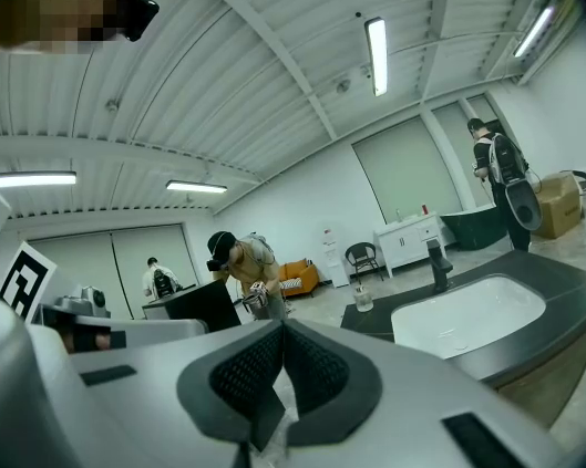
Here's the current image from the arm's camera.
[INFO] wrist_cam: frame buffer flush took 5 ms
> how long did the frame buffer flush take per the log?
The flush took 5 ms.
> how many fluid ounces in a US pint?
16 fluid ounces
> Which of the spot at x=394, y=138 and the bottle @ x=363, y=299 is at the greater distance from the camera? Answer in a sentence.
The more distant is the spot at x=394, y=138.
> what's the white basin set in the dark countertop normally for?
It's a sink, normally used for washing hands or rinsing things.
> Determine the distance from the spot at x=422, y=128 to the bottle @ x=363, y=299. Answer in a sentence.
It comes to 3.74 m.
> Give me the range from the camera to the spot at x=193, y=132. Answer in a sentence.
That's 1.78 m.
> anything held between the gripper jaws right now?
Nothing, as far as can be seen.
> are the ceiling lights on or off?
The ceiling lights are on.
